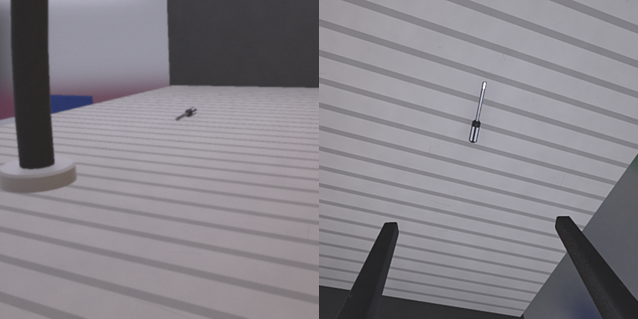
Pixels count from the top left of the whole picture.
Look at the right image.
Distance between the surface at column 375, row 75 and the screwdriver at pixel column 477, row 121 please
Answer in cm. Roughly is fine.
18 cm.
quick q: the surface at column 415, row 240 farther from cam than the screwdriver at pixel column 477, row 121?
Yep.
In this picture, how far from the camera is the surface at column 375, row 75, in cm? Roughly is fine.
38 cm.
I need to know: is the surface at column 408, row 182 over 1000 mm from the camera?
Nope.
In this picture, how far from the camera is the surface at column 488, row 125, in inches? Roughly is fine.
17 in.
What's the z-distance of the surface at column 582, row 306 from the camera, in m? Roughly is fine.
2.24 m.
